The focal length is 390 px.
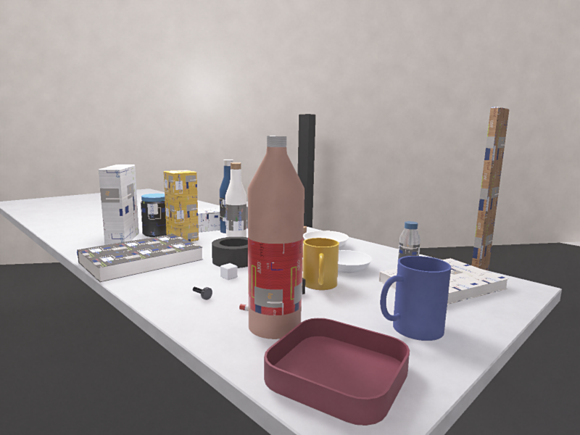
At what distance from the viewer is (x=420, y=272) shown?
1.967 ft

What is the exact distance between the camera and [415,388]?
0.502 metres

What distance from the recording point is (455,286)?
782 mm

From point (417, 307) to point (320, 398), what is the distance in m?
0.237

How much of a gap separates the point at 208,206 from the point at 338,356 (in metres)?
1.231

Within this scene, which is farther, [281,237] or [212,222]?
[212,222]

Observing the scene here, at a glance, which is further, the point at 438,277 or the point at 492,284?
the point at 492,284

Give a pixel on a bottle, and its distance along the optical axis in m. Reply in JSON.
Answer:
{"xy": [235, 204], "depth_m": 1.111}

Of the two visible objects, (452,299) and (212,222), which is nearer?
(452,299)

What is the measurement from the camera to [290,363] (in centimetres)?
54.6

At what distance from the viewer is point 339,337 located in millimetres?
608

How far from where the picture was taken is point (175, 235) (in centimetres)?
109.5

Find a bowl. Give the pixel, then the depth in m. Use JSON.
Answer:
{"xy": [352, 259], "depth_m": 0.978}

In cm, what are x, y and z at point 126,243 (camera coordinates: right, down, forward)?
(-41.7, 6.7, 100.2)

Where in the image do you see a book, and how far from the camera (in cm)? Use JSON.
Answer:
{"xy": [138, 257], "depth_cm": 90.0}

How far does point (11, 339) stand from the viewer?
2.129 metres

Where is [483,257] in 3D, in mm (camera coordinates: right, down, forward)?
(1000, 204, 2027)

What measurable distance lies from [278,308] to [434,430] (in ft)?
0.864

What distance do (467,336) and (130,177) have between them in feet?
3.138

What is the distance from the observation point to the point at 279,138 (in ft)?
1.905
